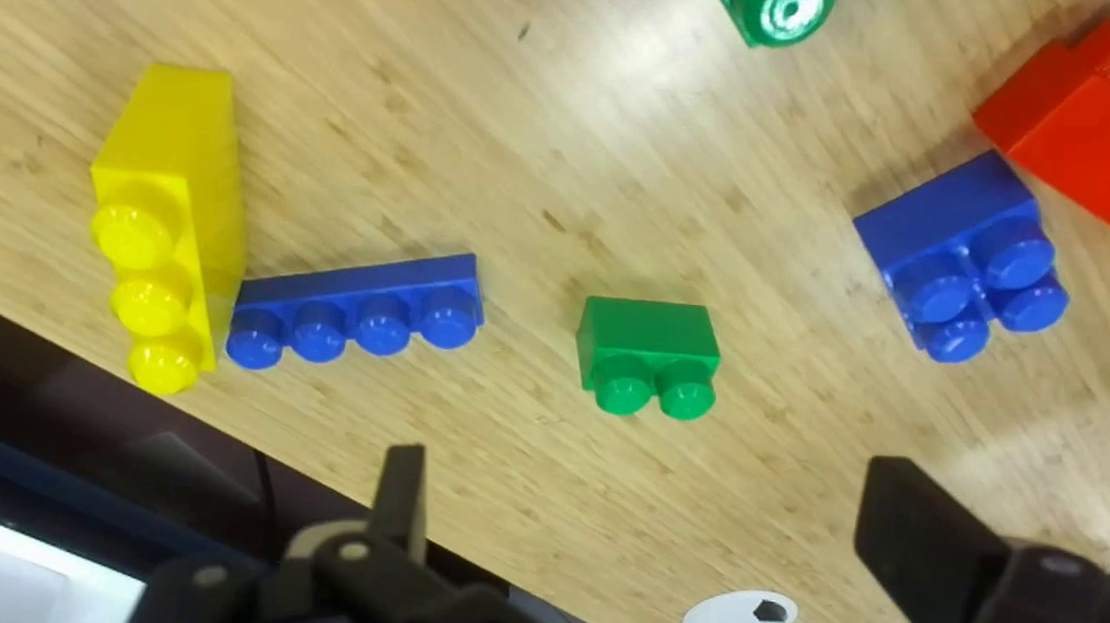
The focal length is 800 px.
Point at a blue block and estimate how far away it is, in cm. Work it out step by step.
Pixel: (954, 238)
Opposite edges: (929, 182), (1000, 322)
Apparent size = sqrt((1000 - 929)**2 + (322 - 182)**2) = 157 px
Actual size ~ 7.1 cm
Distance = focal length * actual size / apparent size = 800 * 7.1 / 157 = 36.2 cm
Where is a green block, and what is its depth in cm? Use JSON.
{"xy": [647, 344], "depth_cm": 40.2}
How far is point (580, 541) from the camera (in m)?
0.604
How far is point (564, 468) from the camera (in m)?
0.534
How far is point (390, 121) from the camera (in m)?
0.343
